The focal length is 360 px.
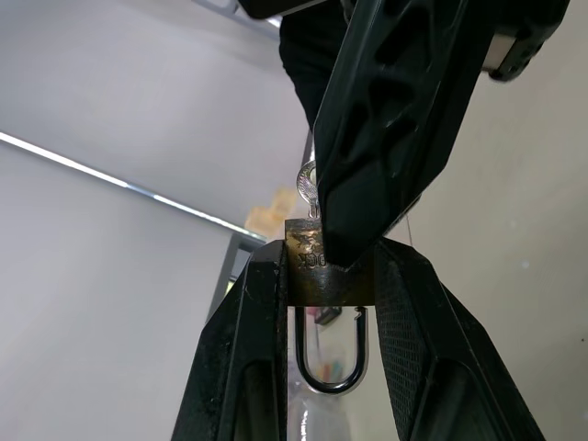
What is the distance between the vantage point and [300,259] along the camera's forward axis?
0.302 feet

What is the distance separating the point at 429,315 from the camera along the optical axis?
0.063m

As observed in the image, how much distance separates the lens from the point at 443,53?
0.062 metres

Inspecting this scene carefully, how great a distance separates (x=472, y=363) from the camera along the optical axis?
5.7cm

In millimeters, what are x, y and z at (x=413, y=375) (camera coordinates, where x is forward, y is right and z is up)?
(64, 21, -27)

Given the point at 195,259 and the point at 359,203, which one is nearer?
the point at 359,203

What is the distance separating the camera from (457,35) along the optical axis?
61mm

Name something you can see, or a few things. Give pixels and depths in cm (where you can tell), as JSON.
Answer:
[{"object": "key", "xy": [307, 185]}, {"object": "brass padlock", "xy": [316, 267], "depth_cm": 9.2}]

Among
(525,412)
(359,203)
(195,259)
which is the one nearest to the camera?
(525,412)

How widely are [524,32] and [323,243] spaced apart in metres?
0.065

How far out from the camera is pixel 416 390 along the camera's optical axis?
6.2 cm

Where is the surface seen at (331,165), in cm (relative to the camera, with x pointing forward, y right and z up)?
(7.3, 0.7, 1.1)

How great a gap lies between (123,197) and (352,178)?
0.966 metres

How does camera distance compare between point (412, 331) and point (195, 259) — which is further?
point (195, 259)

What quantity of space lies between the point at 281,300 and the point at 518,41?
3.14 inches

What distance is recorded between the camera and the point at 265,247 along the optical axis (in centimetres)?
8.8

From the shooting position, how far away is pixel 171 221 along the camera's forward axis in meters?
0.935
